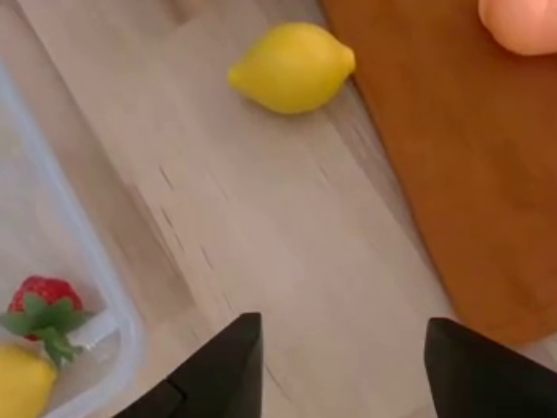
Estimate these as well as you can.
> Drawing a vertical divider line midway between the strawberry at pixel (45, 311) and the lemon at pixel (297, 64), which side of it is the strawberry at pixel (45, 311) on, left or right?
left
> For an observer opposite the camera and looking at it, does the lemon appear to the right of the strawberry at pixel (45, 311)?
no
